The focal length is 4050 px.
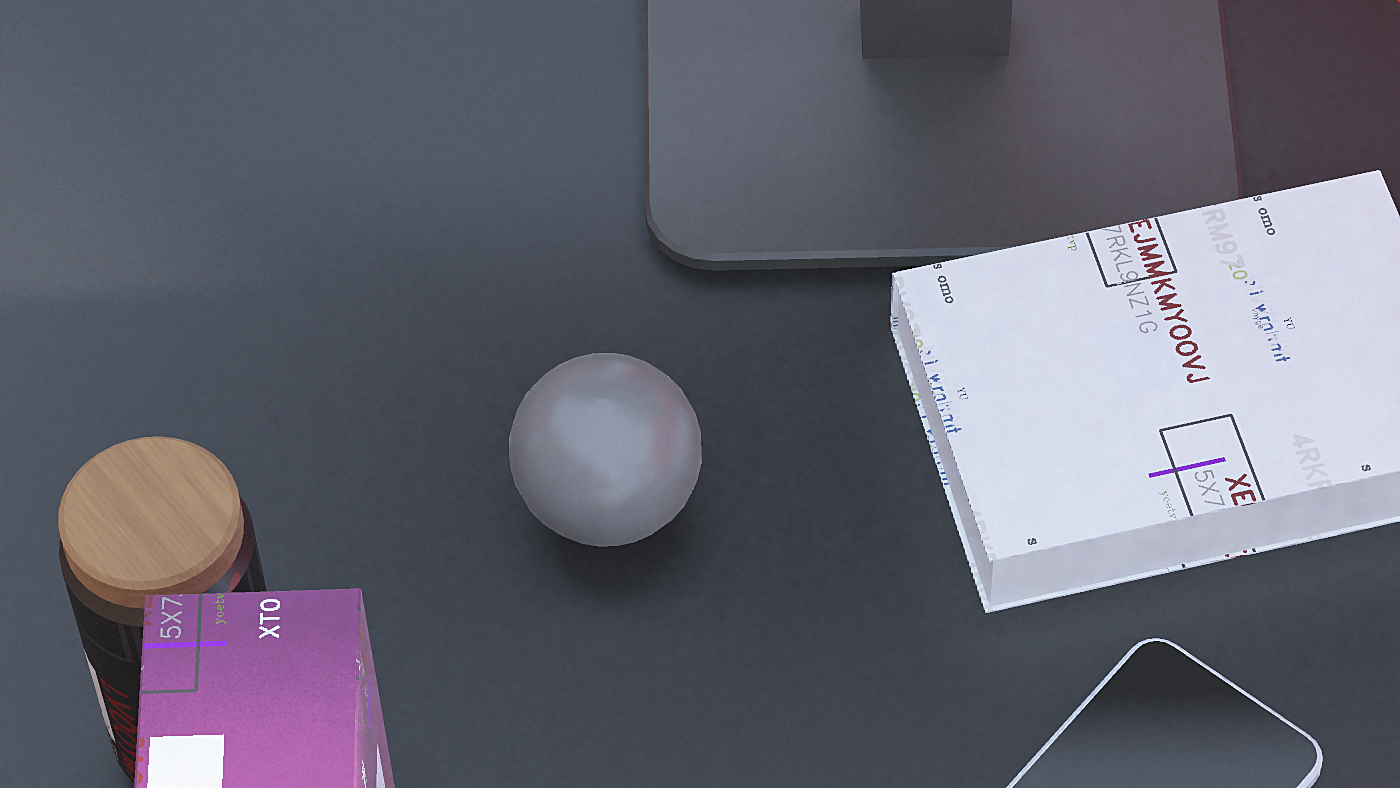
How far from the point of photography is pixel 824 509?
4.670ft

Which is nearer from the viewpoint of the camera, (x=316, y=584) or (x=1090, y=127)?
(x=316, y=584)

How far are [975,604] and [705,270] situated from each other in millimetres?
171

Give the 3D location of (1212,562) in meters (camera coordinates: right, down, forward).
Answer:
(0.178, 0.059, 1.408)

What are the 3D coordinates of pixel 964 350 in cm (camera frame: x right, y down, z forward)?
(9.3, -1.5, 141.8)

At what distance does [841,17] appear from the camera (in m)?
1.535

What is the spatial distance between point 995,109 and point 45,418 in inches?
14.47

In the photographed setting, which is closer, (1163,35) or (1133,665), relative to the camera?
(1133,665)

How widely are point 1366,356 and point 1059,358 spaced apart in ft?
0.351

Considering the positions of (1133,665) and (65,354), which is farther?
(65,354)

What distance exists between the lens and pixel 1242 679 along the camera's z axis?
1382 millimetres

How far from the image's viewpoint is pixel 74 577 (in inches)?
49.88

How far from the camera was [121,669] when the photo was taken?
128.7cm

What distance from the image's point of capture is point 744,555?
1.414 metres

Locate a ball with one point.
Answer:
(605, 449)

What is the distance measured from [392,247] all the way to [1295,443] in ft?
1.115

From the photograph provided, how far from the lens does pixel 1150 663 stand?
54.20 inches

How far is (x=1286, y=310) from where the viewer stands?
1425 millimetres
